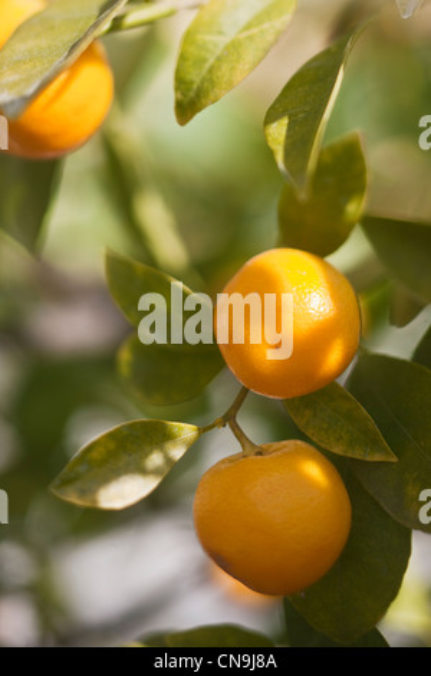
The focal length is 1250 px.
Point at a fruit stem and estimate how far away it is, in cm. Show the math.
Location: (234, 425)
Edge pixels: (230, 406), (247, 455)
Span in pixels = √((247 − 230)² + (455 − 406)²) = 52 px
Physical span ≈ 1.4 cm
Distance from the camera = focal length × physical span / span in pixels = 1250 × 1.4 / 52 = 33.7 cm
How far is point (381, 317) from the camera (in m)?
0.422
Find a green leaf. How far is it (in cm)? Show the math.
Location: (359, 574)
Edge pixels: (332, 639), (385, 512)
Span in pixels = √((385 − 332)² + (639 − 512)²) = 138 px
Physical span ≈ 3.6 cm
Distance from the camera = focal length × physical span / span in pixels = 1250 × 3.6 / 138 = 32.6 cm
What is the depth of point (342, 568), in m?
0.332
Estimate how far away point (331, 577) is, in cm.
33.4
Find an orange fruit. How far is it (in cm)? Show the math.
Location: (273, 517)
Edge pixels: (194, 515), (351, 518)
Span in pixels = √((351 − 194)² + (518 − 515)²) = 157 px
Physical span ≈ 4.0 cm
Distance from the camera = focal length × physical span / span in pixels = 1250 × 4.0 / 157 = 31.8 cm
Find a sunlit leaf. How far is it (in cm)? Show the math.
Location: (306, 112)
Edge pixels: (283, 173), (351, 32)
Span in pixels = √((351 − 283)² + (173 − 32)²) = 157 px
Physical span ≈ 3.8 cm
Distance from the camera = focal length × physical span / span in pixels = 1250 × 3.8 / 157 = 30.3 cm
